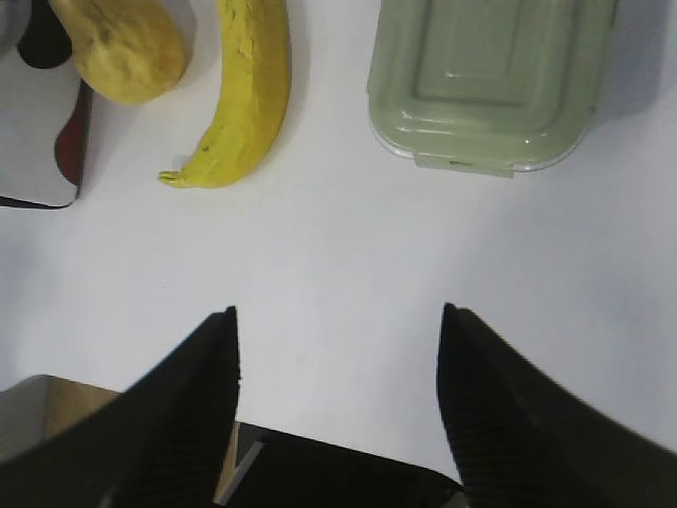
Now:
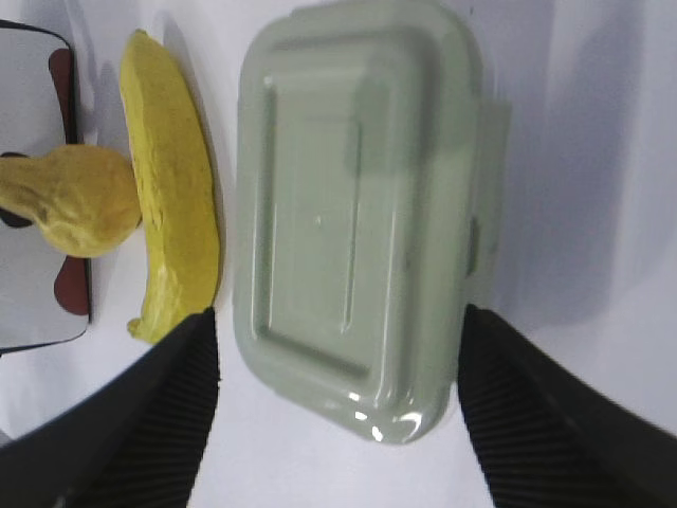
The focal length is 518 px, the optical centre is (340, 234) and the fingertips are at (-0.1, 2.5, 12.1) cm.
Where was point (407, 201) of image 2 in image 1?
out of view
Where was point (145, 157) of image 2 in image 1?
out of view
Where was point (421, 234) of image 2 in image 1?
out of view
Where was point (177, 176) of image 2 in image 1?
[265, 14]
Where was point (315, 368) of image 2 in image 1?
[470, 113]
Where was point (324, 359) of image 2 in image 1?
[480, 104]
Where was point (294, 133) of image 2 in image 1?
out of view
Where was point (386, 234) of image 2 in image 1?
out of view
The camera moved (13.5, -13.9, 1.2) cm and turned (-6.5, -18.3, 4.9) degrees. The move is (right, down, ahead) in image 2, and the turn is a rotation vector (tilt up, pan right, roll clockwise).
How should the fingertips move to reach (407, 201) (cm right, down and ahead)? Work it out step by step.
Same point in image 1: out of view, so can't triangulate
Depth by eye: about 16.1 cm
Right of the camera = (x - centre x) * depth / focal length = (407 - 340) * 16.1 / 518 = 2.1 cm
Down from the camera = (y - centre y) * depth / focal length = (201 - 234) * 16.1 / 518 = -1.0 cm
From the fingertips = (right, down, depth) - fingertips = (2.1, -1.0, 16.1) - (-0.1, 2.5, 12.1) = (2.2, -3.5, 4.0) cm
Between the fingers? no
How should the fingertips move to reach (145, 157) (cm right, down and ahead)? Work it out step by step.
Same point in image 1: out of view, so can't triangulate
Depth by eye: about 29.3 cm
Right of the camera = (x - centre x) * depth / focal length = (145 - 340) * 29.3 / 518 = -11.0 cm
Down from the camera = (y - centre y) * depth / focal length = (157 - 234) * 29.3 / 518 = -4.4 cm
From the fingertips = (right, down, depth) - fingertips = (-11.0, -4.4, 29.3) - (-0.1, 2.5, 12.1) = (-10.9, -6.9, 17.2) cm
Between the fingers? no
